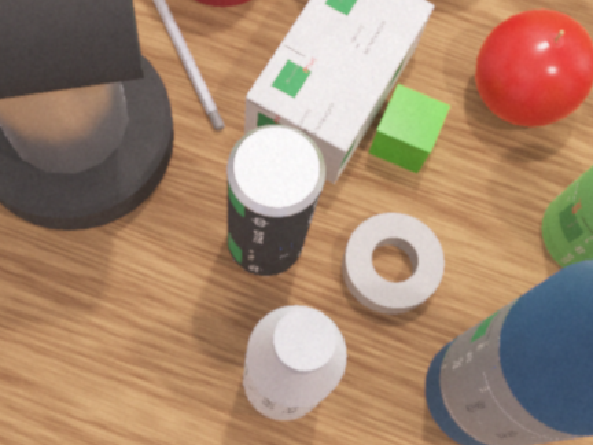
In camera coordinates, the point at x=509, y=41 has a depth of 54.3 centimeters.
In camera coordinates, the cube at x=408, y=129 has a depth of 54.6 centimeters.
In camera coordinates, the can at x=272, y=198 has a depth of 42.0 centimeters.
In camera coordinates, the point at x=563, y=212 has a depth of 53.2 centimeters.
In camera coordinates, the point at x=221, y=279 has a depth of 54.1 centimeters.
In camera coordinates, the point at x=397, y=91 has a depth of 55.5 centimeters.
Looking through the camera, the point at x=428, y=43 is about 61.3 centimeters away.
